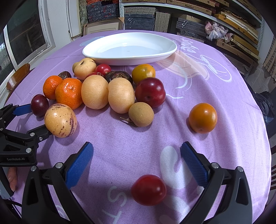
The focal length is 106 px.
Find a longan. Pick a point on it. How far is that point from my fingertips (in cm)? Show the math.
Where the fingertips would meet: at (137, 142), depth ~ 12.9 cm
Longan: at (141, 114), depth ~ 11.4 cm
Ahead = object depth - fingertip depth = 11.4 - 12.9 = -1.5 cm
Right of the fingertips ~ 0.3 cm
Down from the fingertips ~ -3.6 cm
Total distance = sqrt(ahead**2 + right**2 + down**2) = sqrt((-1.5)**2 + 0.3**2 + (-3.6)**2) = 3.9 cm
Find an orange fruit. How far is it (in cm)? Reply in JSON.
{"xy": [203, 117], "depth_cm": 10.3}
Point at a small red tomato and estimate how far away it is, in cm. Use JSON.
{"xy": [148, 189], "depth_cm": 6.8}
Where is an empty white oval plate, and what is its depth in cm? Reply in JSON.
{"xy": [129, 49], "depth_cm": 26.5}
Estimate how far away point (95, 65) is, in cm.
17.8
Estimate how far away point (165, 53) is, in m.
0.180
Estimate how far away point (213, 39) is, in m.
0.737
